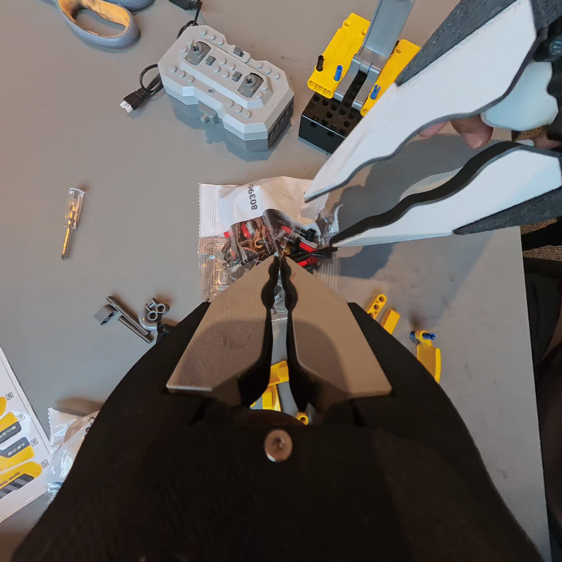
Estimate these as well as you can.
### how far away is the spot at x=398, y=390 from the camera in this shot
It's about 2.5 inches away.

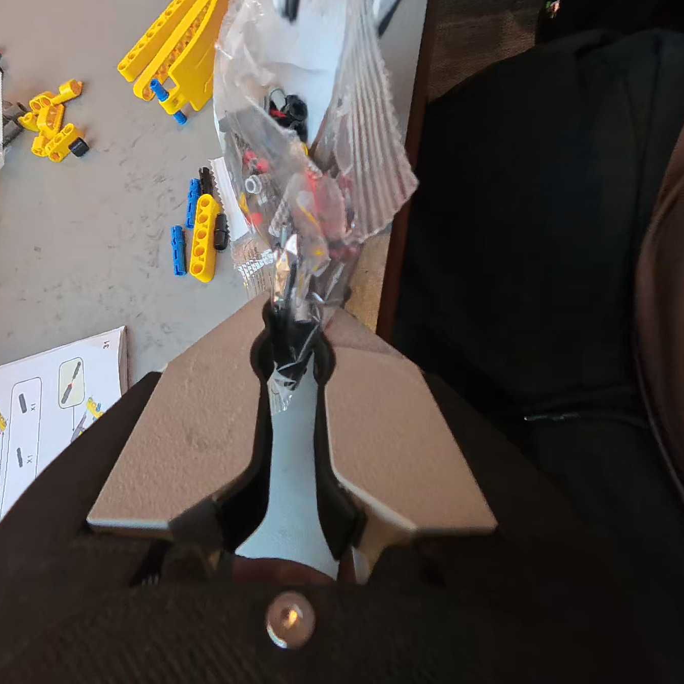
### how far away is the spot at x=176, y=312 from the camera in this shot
It's about 6.9 inches away.

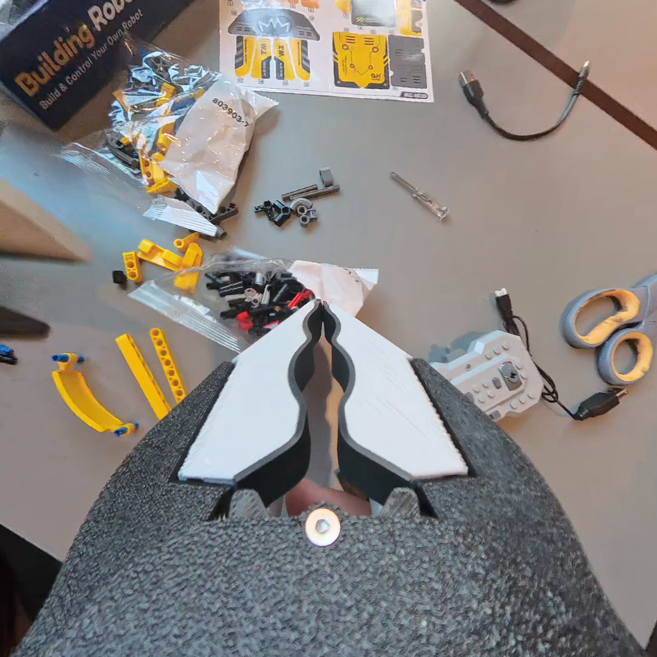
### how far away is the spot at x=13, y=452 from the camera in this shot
It's about 8.2 inches away.

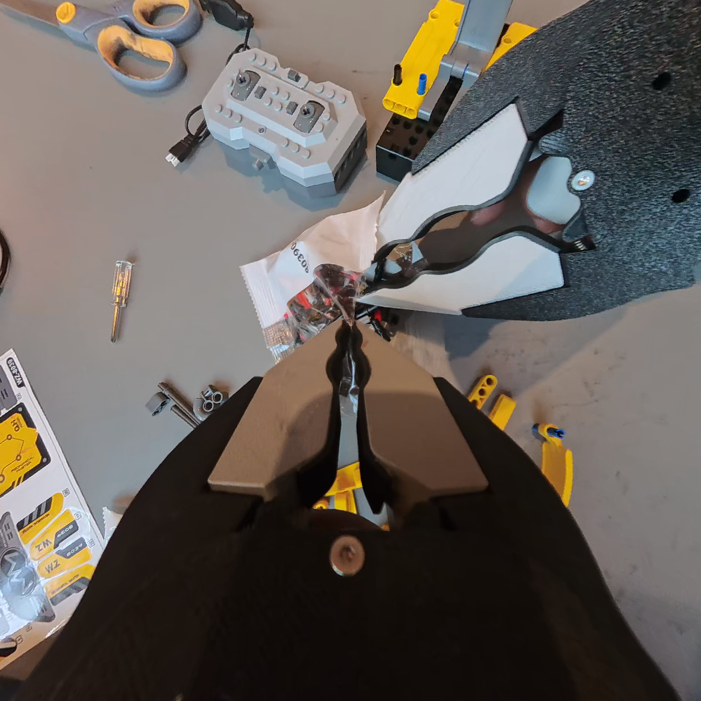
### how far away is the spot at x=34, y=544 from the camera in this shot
It's about 8.0 inches away.

